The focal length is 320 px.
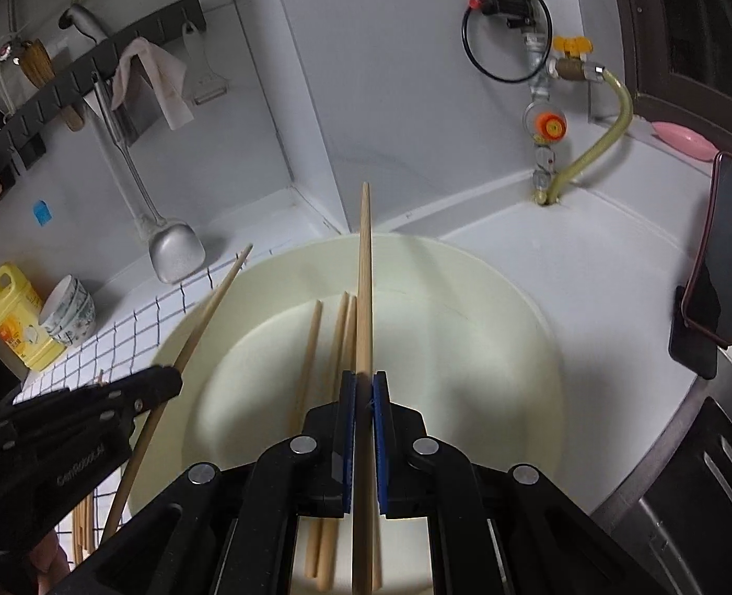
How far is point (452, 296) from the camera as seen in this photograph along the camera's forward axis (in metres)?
0.25

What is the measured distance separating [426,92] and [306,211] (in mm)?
268

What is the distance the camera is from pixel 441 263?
0.24m

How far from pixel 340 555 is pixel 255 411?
0.13 meters

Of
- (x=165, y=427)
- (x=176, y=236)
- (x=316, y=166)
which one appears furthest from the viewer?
(x=176, y=236)

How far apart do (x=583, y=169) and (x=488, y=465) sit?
0.35m

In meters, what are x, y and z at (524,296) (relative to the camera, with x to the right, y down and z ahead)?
(0.097, -0.001, 0.179)

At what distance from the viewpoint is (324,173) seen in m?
0.33

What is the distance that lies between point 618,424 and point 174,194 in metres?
0.65

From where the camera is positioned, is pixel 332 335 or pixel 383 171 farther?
pixel 383 171

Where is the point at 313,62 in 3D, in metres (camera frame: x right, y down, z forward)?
(-0.045, -0.210, 0.227)

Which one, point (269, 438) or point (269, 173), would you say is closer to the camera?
point (269, 438)

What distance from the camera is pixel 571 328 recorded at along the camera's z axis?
9.66 inches

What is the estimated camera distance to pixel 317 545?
0.14 m

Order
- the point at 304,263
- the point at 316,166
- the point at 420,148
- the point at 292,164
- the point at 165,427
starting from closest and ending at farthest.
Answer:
the point at 165,427 < the point at 304,263 < the point at 420,148 < the point at 316,166 < the point at 292,164

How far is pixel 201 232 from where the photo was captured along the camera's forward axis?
20.06 inches

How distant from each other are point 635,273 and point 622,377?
15.2 cm

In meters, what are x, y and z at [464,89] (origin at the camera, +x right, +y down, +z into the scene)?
(0.111, -0.234, 0.293)

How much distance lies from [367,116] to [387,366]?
0.762ft

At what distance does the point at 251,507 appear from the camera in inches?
2.09

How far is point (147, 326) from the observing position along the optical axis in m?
0.38

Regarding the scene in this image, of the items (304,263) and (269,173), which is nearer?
(304,263)

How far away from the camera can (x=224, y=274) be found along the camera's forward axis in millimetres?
403
